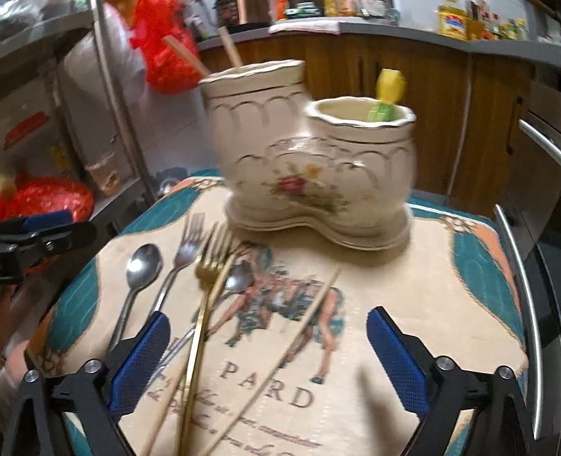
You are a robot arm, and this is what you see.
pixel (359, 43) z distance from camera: 72.0 cm
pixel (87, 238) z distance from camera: 13.5 cm
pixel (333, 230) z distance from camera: 20.9 cm
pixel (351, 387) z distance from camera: 12.8 cm
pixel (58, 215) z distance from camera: 17.9 cm
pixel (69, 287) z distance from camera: 20.3 cm
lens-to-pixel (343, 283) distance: 19.1 cm
